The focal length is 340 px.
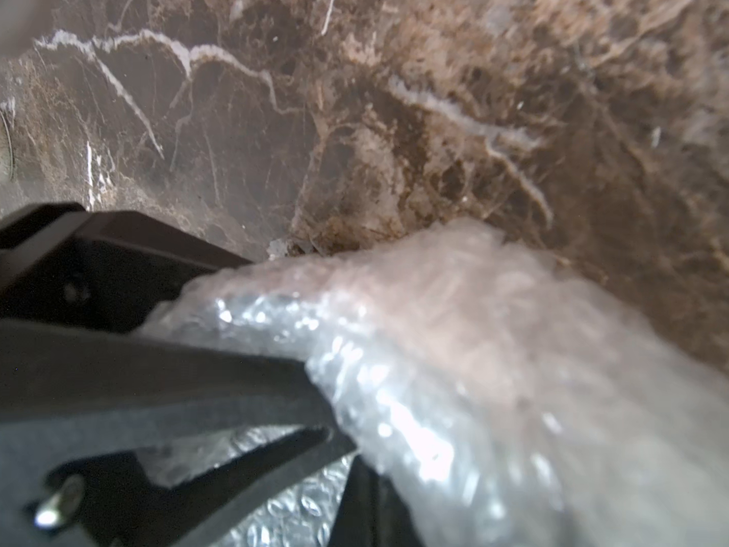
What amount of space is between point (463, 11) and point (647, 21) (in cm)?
4.1

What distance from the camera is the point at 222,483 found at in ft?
0.27

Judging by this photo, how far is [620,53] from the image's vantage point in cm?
7.3

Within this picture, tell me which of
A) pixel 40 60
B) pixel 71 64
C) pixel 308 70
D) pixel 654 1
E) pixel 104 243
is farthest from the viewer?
pixel 40 60

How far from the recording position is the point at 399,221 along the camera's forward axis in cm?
10.9

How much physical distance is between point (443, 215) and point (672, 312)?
0.189ft

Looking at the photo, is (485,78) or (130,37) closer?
(485,78)

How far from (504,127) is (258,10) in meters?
0.10

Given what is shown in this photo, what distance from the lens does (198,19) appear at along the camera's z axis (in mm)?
148

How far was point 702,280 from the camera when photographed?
0.231 feet

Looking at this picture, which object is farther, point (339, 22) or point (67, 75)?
point (67, 75)

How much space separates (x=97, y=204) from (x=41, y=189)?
0.11m

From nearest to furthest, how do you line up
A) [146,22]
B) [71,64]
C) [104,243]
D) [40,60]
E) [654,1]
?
[654,1]
[104,243]
[146,22]
[71,64]
[40,60]

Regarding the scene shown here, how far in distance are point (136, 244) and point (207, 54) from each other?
9.5 cm

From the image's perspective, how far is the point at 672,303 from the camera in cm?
7.4

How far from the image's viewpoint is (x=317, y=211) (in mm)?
127

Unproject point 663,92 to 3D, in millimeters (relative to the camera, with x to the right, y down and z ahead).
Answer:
(63, -35, 70)

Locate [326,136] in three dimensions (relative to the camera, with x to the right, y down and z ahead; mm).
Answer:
(-13, -44, 120)

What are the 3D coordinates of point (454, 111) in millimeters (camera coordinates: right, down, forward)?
(25, -42, 94)

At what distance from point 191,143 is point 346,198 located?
0.09 m

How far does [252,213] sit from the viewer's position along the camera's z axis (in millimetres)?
147

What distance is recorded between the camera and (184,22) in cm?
15.4
